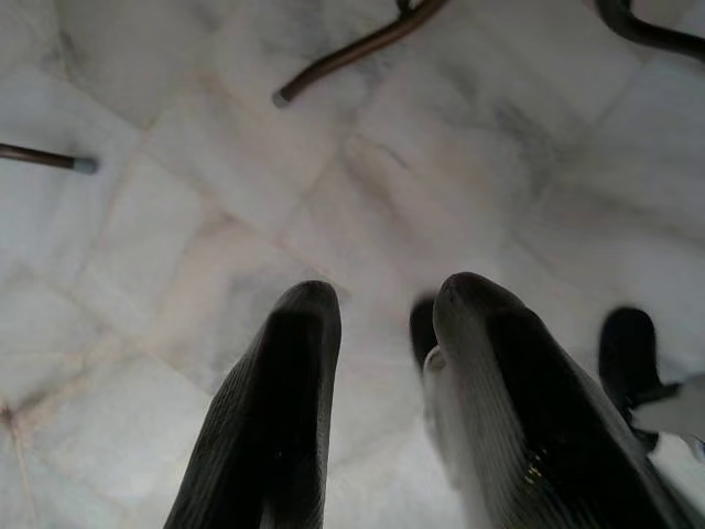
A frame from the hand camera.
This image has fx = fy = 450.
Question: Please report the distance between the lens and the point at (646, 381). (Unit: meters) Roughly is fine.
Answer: About 0.59 meters from the camera.

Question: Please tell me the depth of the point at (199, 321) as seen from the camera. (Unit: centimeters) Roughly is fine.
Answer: Close to 69 centimeters.

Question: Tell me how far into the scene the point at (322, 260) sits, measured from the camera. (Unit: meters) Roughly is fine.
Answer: It's 0.67 meters away.

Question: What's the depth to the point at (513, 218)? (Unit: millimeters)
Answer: About 641 millimeters from the camera.

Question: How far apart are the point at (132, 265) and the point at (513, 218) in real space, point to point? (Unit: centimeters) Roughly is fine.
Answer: About 59 centimeters.

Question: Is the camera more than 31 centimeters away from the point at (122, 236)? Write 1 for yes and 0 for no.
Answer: 1

